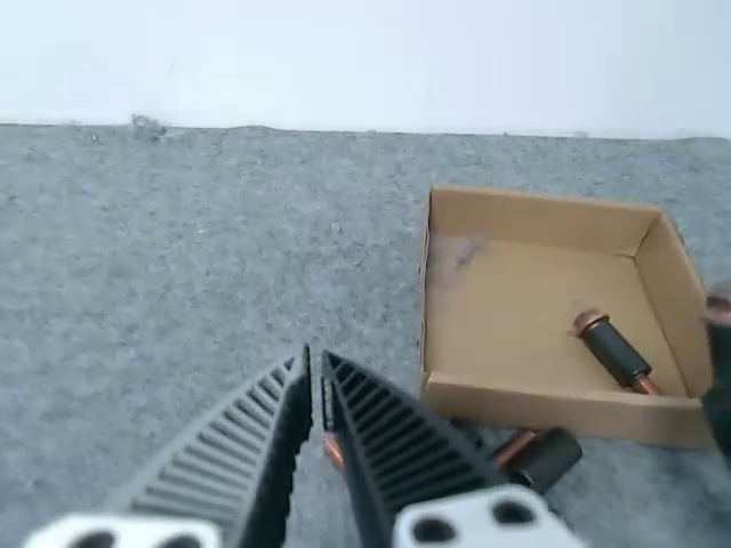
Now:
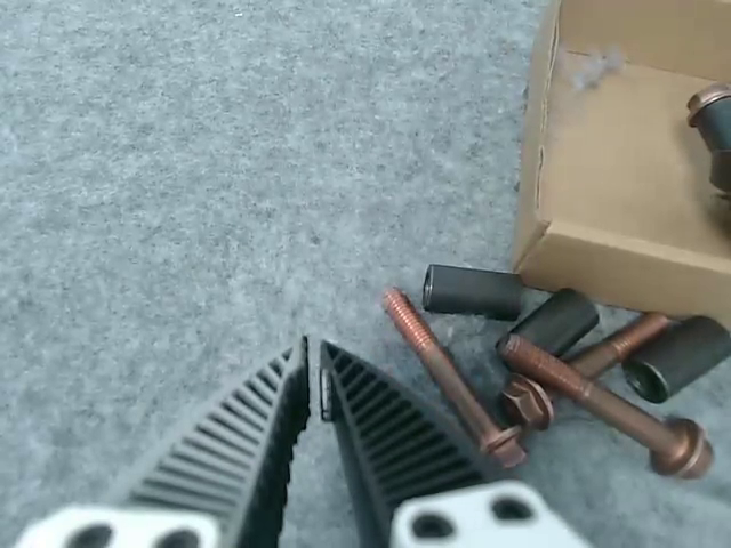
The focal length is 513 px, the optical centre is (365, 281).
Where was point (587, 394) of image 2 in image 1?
hidden
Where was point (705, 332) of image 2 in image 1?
[562, 441]
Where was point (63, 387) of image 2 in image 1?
hidden
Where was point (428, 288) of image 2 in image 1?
hidden
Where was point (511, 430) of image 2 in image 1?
hidden
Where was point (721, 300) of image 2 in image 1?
[565, 416]
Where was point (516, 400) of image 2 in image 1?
hidden
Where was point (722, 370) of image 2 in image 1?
[581, 469]
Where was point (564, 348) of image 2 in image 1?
hidden
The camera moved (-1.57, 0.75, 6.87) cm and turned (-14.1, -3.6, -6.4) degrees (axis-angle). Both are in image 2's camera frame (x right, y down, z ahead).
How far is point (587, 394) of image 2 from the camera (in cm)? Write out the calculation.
Same point in image 1: hidden, so can't triangulate
Depth by eye ~ 16.1 cm
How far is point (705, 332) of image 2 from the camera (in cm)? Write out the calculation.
Same point in image 1: (562, 441)
Lens distortion: small
Without the rotation = (562, 441) rotated by (14.1, 3.6, 6.4) degrees = (577, 334)
Shift in x = 577 - 705 = -128 px
Pixels from centre = 577 - 365 = 212 px
Depth = (focal length * move right - pixels from centre * move ahead) / shift = (513 * (-1.57) - 212 * 6.87) / (-128) = (-805.41 - 1456.44) / (-128) = -2261.85 / (-128) = 17.7 cm
